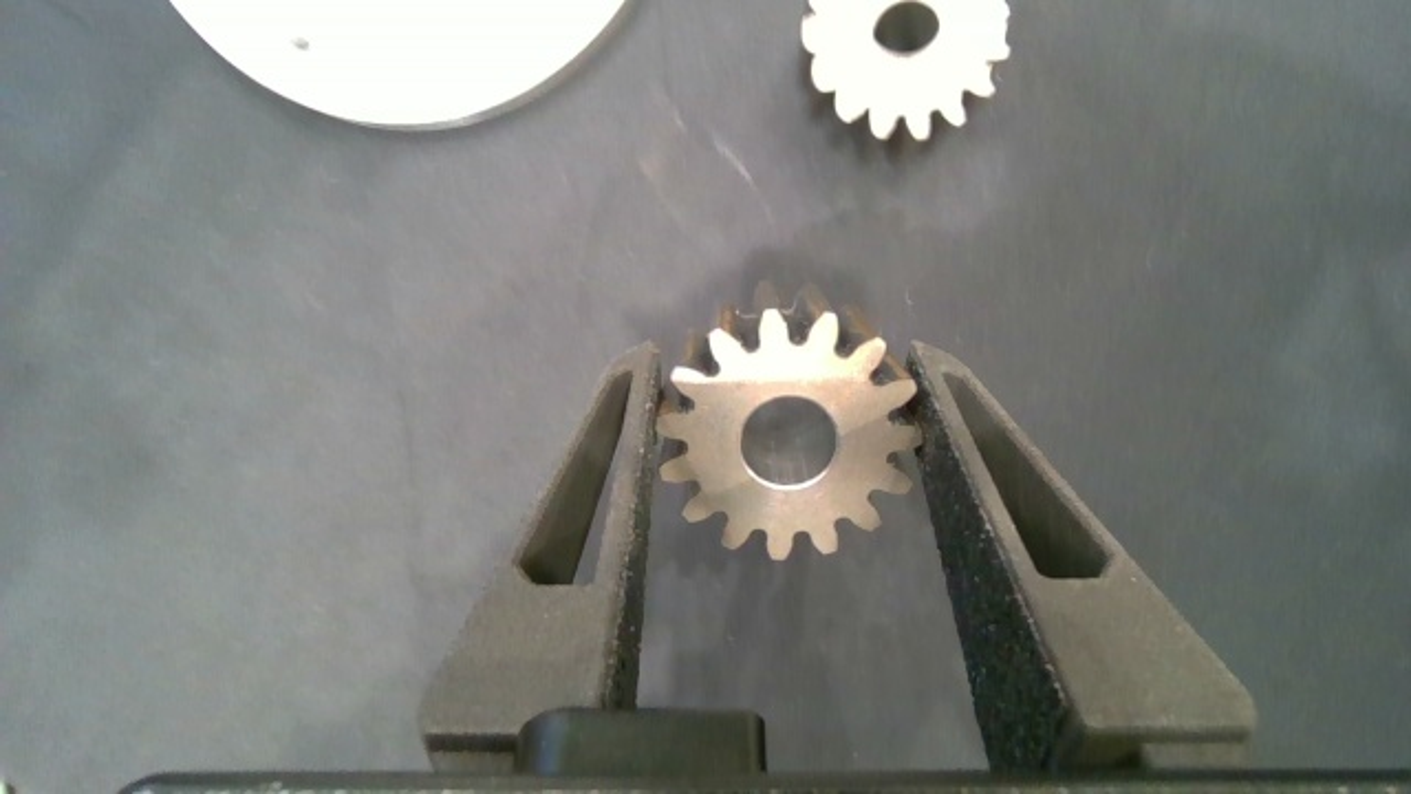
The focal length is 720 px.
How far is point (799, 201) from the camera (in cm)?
17.7
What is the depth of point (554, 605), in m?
0.07
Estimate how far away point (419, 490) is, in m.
0.20
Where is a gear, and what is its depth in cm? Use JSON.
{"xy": [909, 54], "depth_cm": 14.6}
